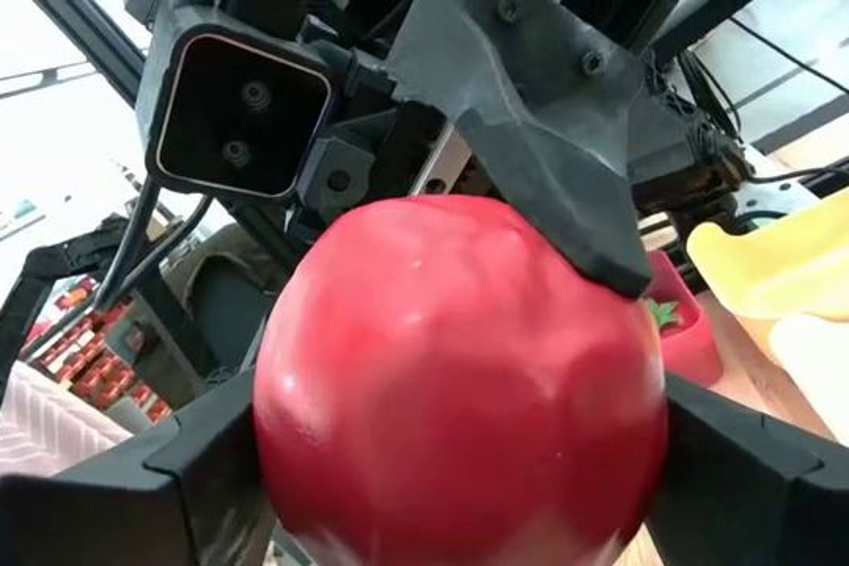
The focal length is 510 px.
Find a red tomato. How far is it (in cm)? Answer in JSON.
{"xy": [461, 393], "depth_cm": 6.4}
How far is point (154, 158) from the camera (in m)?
0.144
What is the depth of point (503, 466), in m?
0.064
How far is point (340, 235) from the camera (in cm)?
8.0
